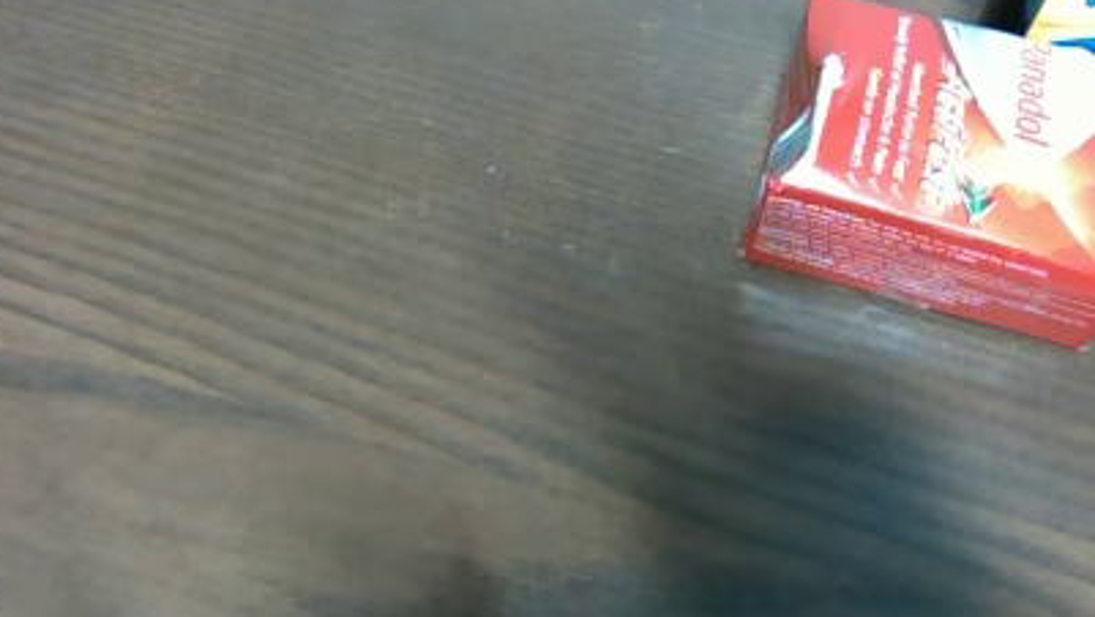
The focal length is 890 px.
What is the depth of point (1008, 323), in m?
0.215
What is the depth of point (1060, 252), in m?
0.196
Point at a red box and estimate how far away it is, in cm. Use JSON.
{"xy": [946, 178], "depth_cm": 19.9}
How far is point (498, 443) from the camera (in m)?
0.197
